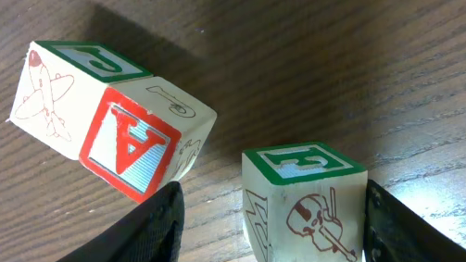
**Question:** Based on this camera view, which vertical direction (up or down) moves the gripper away from the airplane drawing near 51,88?
**Answer:** down

**Question:** camera frame: the location of the block near 304,182 relative to the airplane drawing near 51,88, as left/right, up/down, forward/back distances? Measure in meters. Round it. Positive means left and up and forward.
**Answer:** (-0.08, -0.03, -0.01)

